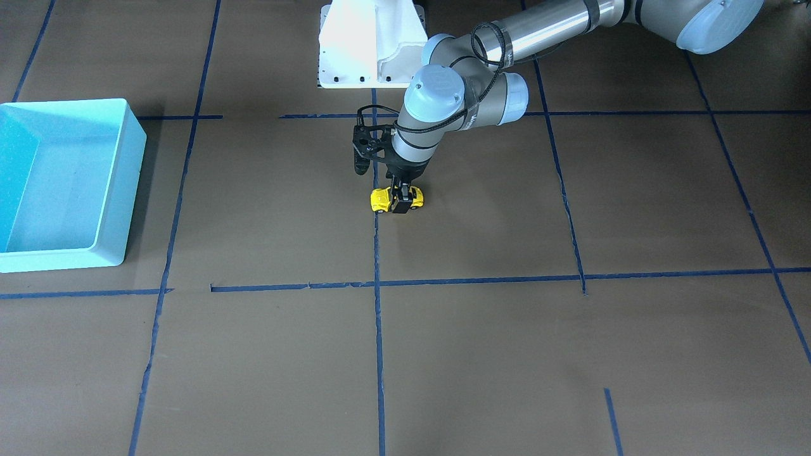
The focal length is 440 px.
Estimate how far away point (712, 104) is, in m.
1.059
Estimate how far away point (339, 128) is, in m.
0.974
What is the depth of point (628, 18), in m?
0.791
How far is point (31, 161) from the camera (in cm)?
89.8
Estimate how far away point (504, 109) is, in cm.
65.5
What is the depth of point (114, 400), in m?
0.728
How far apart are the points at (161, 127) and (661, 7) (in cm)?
99.8
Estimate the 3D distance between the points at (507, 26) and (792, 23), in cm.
101.6
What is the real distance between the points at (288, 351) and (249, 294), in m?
0.131
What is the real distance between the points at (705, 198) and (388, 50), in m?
0.778
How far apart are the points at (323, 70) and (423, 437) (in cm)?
80.8
